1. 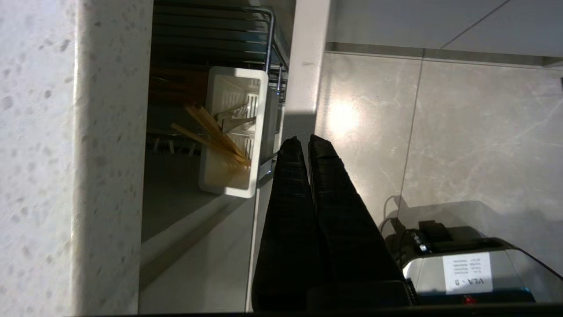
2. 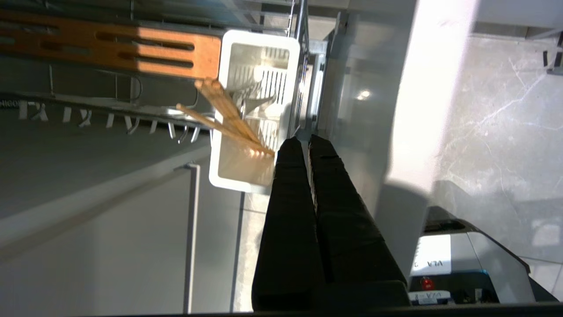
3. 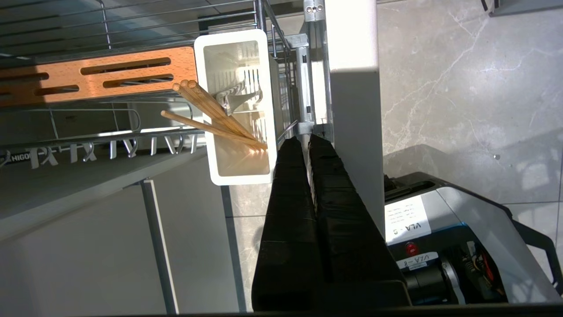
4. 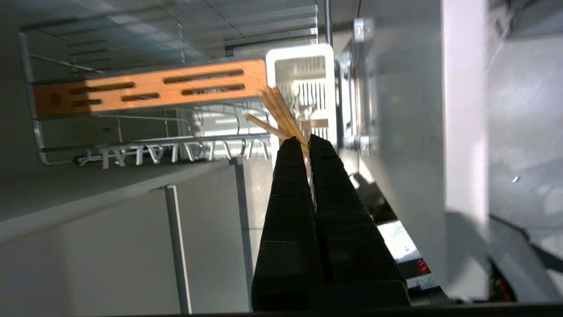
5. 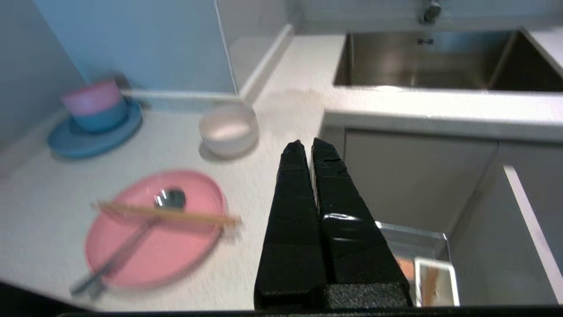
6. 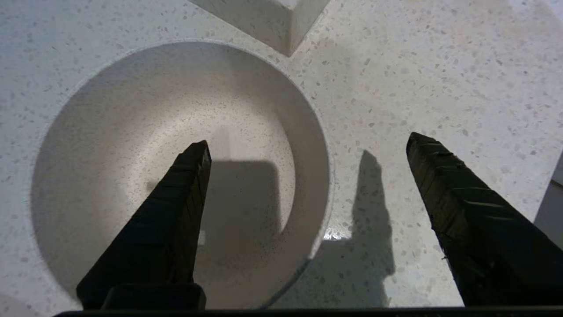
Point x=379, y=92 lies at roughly 20.2 cm from the camera.
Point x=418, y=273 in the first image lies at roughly 68.2 cm from the camera.
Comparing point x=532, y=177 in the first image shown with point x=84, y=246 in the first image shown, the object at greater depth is point x=532, y=177 in the first image shown.
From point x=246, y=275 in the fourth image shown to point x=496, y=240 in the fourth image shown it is 68.3 cm.
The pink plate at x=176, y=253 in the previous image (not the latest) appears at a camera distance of 36.4 cm.
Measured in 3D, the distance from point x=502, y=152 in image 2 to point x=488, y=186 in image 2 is 10.3 cm.
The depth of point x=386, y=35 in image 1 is 62.9 cm.
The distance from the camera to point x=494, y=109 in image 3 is 78.4 cm.
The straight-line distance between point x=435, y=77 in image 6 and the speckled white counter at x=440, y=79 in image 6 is 0.4 cm.
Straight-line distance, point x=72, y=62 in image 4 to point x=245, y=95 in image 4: 33.3 cm.
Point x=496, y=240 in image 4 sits 60.8 cm from the camera.
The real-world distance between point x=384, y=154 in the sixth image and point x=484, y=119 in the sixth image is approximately 8.1 cm.
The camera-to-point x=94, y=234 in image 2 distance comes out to 26.8 cm.
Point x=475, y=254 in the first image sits 65.0 cm from the camera.
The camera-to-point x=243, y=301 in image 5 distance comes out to 31.6 cm.
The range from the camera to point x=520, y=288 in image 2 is 62.7 cm.
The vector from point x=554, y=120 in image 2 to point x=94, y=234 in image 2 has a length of 104.9 cm.
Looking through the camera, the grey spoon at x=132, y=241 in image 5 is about 37.8 cm away.
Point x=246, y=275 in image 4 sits 92.2 cm from the camera.
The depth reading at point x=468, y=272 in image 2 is 63.1 cm.
